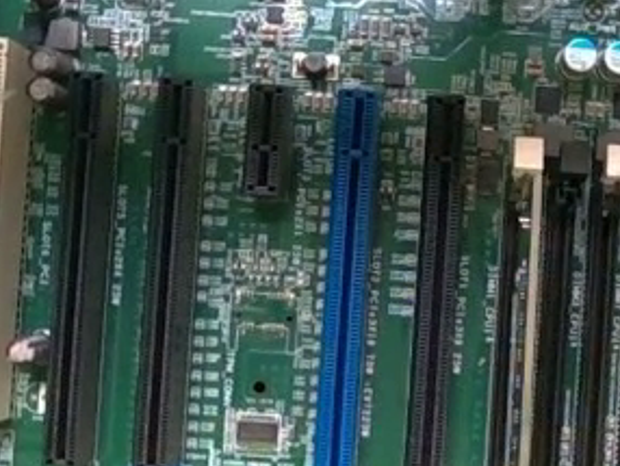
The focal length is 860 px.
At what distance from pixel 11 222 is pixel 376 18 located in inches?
3.79

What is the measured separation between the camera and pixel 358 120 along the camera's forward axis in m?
0.197

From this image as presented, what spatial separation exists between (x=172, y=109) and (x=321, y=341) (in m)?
0.063

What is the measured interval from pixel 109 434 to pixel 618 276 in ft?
0.412

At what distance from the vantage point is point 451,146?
0.639 ft

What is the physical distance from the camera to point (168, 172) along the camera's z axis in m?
0.203

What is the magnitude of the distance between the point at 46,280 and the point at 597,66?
139 millimetres

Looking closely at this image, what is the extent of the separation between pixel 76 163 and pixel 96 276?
1.03 inches

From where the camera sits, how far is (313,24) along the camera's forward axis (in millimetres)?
208

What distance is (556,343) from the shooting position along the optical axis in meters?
0.194

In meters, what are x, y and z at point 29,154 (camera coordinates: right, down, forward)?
(-0.064, -0.018, 0.212)

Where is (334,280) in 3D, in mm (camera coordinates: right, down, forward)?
(6, 11, 195)

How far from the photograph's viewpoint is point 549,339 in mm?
194

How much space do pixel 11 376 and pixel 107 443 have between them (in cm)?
2.7

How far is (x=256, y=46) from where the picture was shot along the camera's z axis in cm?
21.0

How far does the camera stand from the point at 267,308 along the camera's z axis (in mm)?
205

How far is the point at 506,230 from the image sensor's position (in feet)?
0.648

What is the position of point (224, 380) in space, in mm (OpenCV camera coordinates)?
(-20, 35, 205)
